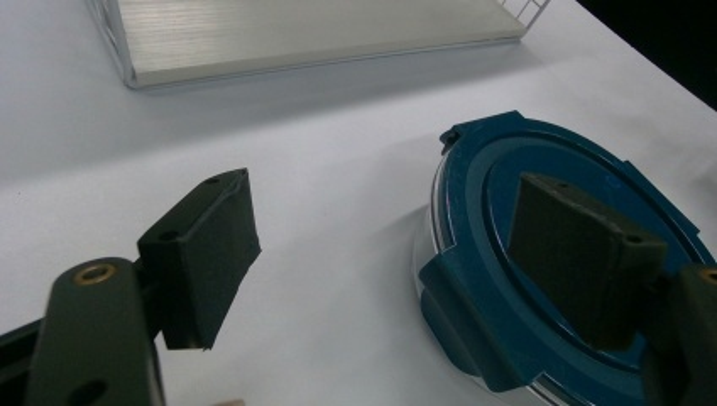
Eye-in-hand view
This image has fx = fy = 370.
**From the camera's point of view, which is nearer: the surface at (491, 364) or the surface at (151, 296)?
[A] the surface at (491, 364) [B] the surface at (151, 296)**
[B]

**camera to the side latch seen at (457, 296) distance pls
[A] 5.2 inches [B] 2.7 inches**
[A]

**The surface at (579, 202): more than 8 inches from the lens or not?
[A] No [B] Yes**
[A]

